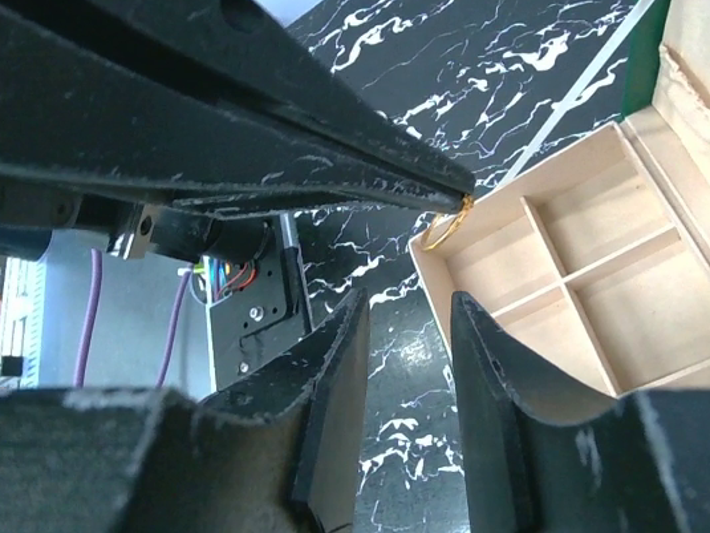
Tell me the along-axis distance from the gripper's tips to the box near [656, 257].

5.1 inches.

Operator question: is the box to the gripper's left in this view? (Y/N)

N.

